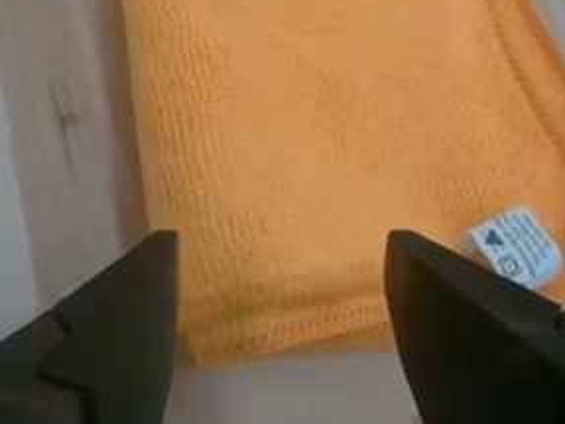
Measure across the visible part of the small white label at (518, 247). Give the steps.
Physical span ≈ 2.3 cm
Edge pixels: (496, 217), (546, 284)
Apparent span = sqrt((546 - 496)^2 + (284 - 217)^2) = 84 px
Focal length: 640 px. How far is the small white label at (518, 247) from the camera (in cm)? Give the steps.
Depth = focal length * physical span / apparent span = 640 * 2.3 / 84 = 17.5 cm
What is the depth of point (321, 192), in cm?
15.8
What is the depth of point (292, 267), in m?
0.145
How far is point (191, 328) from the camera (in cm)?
14.0
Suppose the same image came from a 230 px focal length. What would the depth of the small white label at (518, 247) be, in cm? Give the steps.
Depth = focal length * physical span / apparent span = 230 * 2.3 / 84 = 6.3 cm
